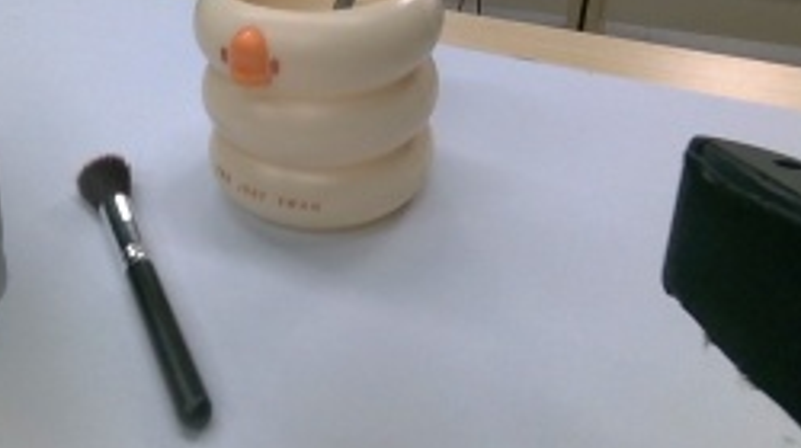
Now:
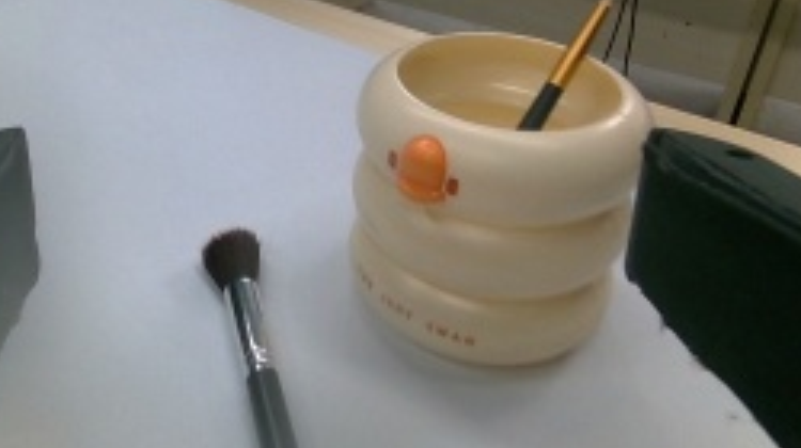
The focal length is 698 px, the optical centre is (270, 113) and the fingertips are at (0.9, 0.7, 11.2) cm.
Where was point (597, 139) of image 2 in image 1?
[395, 11]
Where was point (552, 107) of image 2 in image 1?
out of view
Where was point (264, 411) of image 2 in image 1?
[143, 294]
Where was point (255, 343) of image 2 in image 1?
[130, 243]
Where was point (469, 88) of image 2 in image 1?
out of view
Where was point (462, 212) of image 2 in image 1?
[289, 90]
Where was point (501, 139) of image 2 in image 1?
[312, 20]
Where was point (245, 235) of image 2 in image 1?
[113, 159]
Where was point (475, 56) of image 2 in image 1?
out of view
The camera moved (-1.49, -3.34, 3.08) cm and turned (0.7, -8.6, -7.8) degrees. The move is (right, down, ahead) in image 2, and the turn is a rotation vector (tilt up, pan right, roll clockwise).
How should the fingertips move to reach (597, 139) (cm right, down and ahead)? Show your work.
In image 1: (395, 11)
Lens distortion: small
Without the rotation = (395, 11) rotated by (-0.7, 8.6, 7.8) degrees = (519, 42)
Disparity in y = 42 − 139 = -97 px
Pixels from centre = 42 − 113 = -71 px
Depth = (focal length × move down − pixels from centre × move ahead) / disparity = (698 × (-3.34) − (-71) × 3.08) / (-97) = (-2331.32 − (-218.68)) / (-97) = -2112.64 / (-97) = 21.8 cm
Right of the camera = (x − centre x) × depth / focal length = (597 − 270) × 21.8 / 698 = 10.2 cm
Down from the camera = (y − centre y) × depth / focal length = (139 − 113) × 21.8 / 698 = 0.8 cm
From the fingertips = (right, down, depth) − fingertips = (10.2, 0.8, 21.8) − (0.9, 0.7, 11.2) = (9.3, 0.1, 10.6) cm
Would the fingertips close on that exact spot? no
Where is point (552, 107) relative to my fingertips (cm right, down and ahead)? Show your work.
In image 1: out of view, so can't triangulate
Depth by eye ≈ 25.7 cm
Right of the camera = (x − centre x) × depth / focal length = (552 − 270) × 25.7 / 698 = 10.4 cm
Down from the camera = (y − centre y) × depth / focal length = (107 − 113) × 25.7 / 698 = -0.2 cm
From the fingertips = (right, down, depth) − fingertips = (10.4, -0.2, 25.7) − (0.9, 0.7, 11.2) = (9.5, -0.9, 14.5) cm
Would the fingertips close on that exact spot? no
